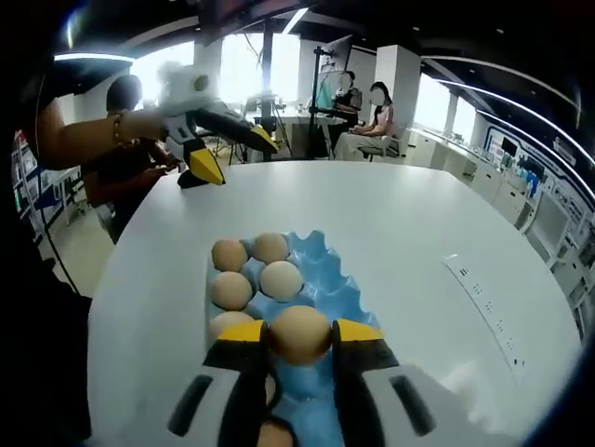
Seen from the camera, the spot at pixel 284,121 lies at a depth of 1823 mm.
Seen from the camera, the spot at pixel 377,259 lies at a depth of 266 mm.
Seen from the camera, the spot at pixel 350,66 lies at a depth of 3083 mm.
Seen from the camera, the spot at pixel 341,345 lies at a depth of 77 mm.
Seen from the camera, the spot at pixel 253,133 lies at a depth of 225 mm.
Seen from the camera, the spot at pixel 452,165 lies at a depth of 2459 mm.
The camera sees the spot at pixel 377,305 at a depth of 206 mm.
